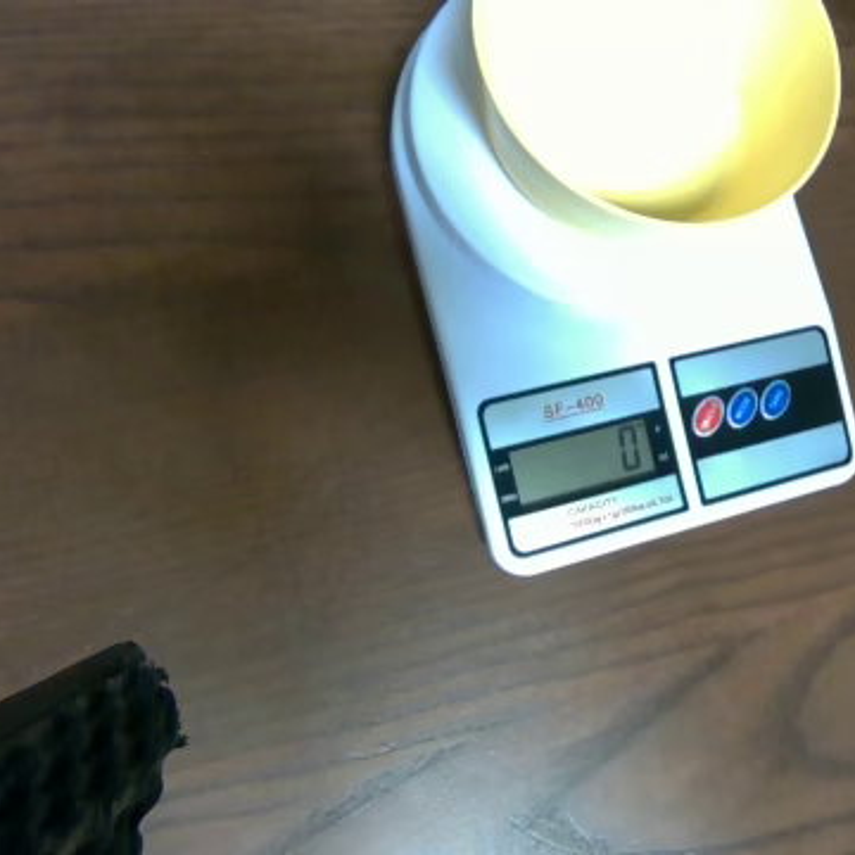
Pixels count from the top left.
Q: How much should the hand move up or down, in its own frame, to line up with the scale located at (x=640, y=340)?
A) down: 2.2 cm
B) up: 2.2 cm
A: A
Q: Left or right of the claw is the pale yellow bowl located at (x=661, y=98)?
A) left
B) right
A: B
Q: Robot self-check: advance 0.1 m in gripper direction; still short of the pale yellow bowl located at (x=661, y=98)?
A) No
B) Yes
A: B
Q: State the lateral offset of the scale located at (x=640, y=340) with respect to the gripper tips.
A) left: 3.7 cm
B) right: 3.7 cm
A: B
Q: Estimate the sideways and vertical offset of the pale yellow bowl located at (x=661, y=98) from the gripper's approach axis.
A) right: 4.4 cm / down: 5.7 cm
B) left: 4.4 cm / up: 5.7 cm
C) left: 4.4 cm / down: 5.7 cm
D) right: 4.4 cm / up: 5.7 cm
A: D
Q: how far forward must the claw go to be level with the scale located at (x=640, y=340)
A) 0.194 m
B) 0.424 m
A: A
